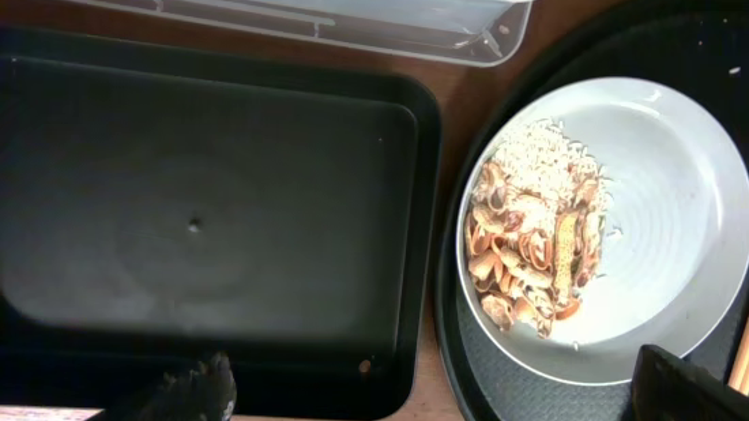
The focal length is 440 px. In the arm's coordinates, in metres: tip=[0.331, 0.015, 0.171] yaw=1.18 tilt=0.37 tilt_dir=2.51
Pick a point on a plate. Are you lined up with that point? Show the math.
Plate: pixel (661, 290)
Spot straight below the gripper: (408, 242)
Error right in the picture: about 0.166 m
Error up in the picture: about -0.032 m
Picture right, in the arm's axes = (cos(yaw), sin(yaw)) = (cos(1.18), sin(1.18)) = (0.381, 0.925)
Picture up, in the arm's axes = (-sin(yaw), cos(yaw)) = (-0.925, 0.381)
Move = error right * picture right + error up * picture up = 0.166 * (0.381, 0.925) + (-0.032) * (-0.925, 0.381) = (0.093, 0.141) m
Target = tip + move = (0.331, 0.015) + (0.093, 0.141) = (0.424, 0.156) m
Distance to move = sqrt(0.093^2 + 0.141^2) = 0.169 m
Lined up (within 0.02 m)? 0.169 >= 0.02, so no
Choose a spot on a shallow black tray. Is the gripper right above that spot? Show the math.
Shallow black tray: pixel (219, 177)
Spot straight below the gripper: (408, 242)
Error right in the picture: about -0.109 m
Error up in the picture: about 0.038 m
Picture right, in the arm's axes = (cos(yaw), sin(yaw)) = (cos(1.18), sin(1.18)) = (0.381, 0.925)
Picture up, in the arm's axes = (-sin(yaw), cos(yaw)) = (-0.925, 0.381)
Move = error right * picture right + error up * picture up = -0.109 * (0.381, 0.925) + 0.038 * (-0.925, 0.381) = (-0.077, -0.086) m
Target = tip + move = (0.331, 0.015) + (-0.077, -0.086) = (0.254, -0.071) m
Distance to move = sqrt((-0.077)^2 + (-0.086)^2) = 0.115 m
Lined up (within 0.02 m)? 0.115 >= 0.02, so no
